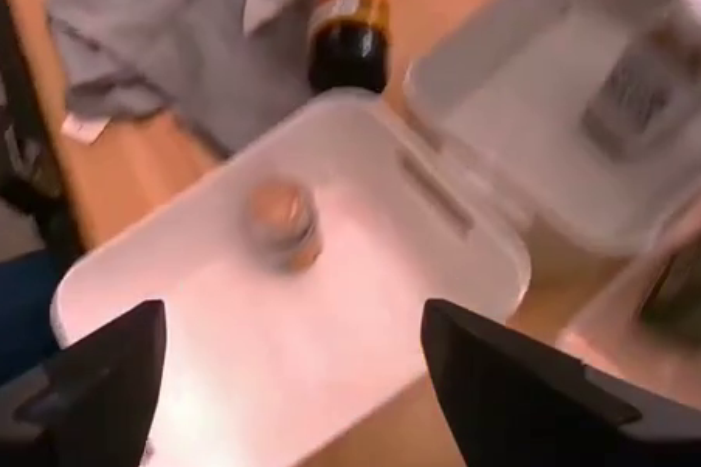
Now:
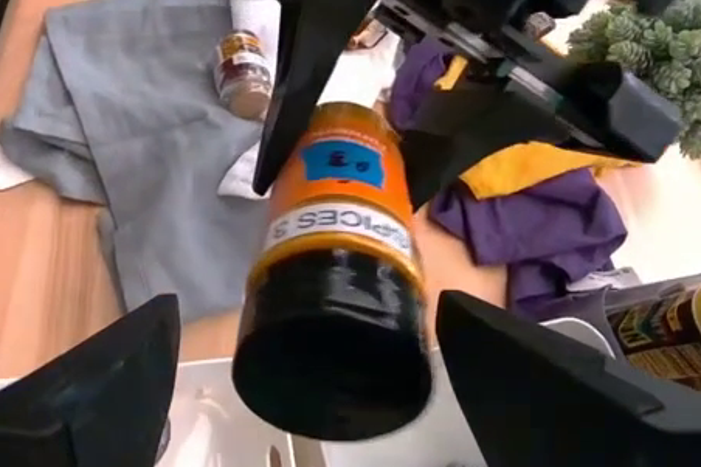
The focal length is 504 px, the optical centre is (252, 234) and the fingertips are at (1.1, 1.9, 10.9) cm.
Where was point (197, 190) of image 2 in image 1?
[228, 39]
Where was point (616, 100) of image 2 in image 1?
out of view
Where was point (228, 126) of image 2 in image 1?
out of view
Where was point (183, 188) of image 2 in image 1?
[216, 44]
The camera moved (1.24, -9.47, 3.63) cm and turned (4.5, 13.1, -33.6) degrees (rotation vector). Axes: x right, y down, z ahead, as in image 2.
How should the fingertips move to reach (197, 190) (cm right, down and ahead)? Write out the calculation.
Match in image 1: (228, 39)
Lens distortion: small
Without the rotation = (228, 39) rotated by (-4.5, -13.1, 33.6) degrees = (219, 66)
Parallax in y = 66 - 190 = -124 px
Pixels from centre = 66 - 234 = -168 px
Depth = (focal length * move down - pixels from centre * move ahead) / parallax = (504 * (-9.47) - (-168) * 3.63) / (-124) = (-4772.88 - (-609.84)) / (-124) = -4163.04 / (-124) = 33.6 cm
Right of the camera = (x - centre x) * depth / focal length = (197 - 252) * 33.6 / 504 = -3.7 cm
Down from the camera = (y - centre y) * depth / focal length = (190 - 234) * 33.6 / 504 = -2.9 cm
Offset = (right, down, depth) - fingertips = (-3.7, -2.9, 33.6) - (1.1, 1.9, 10.9) = (-4.8, -4.8, 22.7) cm
Would closing now pinch that exact spot? no
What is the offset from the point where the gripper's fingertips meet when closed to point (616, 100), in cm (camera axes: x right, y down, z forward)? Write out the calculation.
Match in image 1: out of view, so can't triangulate
Depth ~ 16.4 cm
Right of the camera ~ 12.0 cm
Down from the camera ~ -4.4 cm
Offset = (right, down, depth) - fingertips = (12.0, -4.4, 16.4) - (1.1, 1.9, 10.9) = (10.9, -6.3, 5.5) cm
Would closing now pinch that exact spot? no
